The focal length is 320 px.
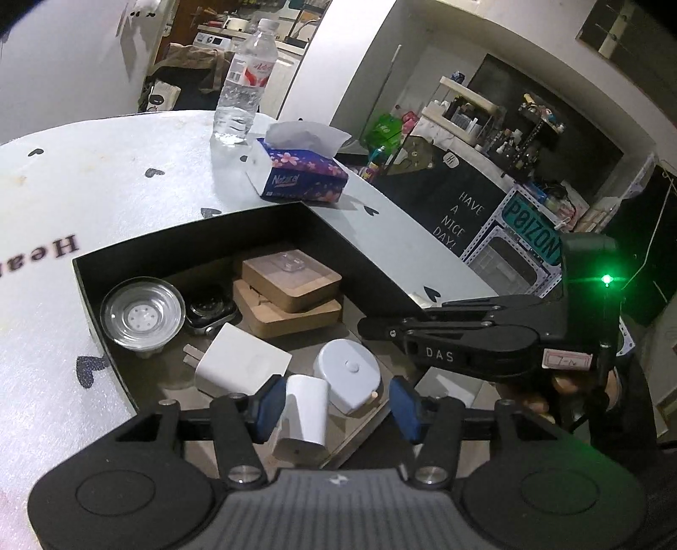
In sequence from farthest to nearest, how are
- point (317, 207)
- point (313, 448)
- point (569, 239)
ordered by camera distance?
point (317, 207)
point (313, 448)
point (569, 239)

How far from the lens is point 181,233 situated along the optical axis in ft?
0.621

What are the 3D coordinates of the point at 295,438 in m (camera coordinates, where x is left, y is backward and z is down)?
(0.023, -0.156, 0.068)

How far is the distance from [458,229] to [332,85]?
1052 millimetres

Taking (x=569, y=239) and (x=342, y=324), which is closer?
(x=569, y=239)

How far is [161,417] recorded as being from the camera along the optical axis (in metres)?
0.081

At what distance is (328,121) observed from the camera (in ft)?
5.062

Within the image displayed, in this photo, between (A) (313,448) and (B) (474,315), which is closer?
(A) (313,448)

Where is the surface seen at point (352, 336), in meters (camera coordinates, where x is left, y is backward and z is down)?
(-0.012, -0.276, 0.025)

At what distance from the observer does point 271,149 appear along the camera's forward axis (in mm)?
353

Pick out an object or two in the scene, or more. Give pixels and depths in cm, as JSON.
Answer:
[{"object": "watch", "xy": [210, 311], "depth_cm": 21.8}, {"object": "black box", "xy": [186, 239], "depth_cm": 19.7}, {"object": "small white charger", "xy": [303, 417], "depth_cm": 16.5}, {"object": "larger white adapter", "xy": [243, 360], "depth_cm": 18.7}, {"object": "metal dish", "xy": [142, 313], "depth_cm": 17.0}]

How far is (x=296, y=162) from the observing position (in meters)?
0.356

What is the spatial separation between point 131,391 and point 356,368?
6.33 inches

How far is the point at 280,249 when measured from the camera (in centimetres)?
27.3

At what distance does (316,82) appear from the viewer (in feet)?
4.868

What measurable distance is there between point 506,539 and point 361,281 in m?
0.227

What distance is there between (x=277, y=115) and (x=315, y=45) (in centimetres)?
53.9

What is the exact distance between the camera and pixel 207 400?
0.185m
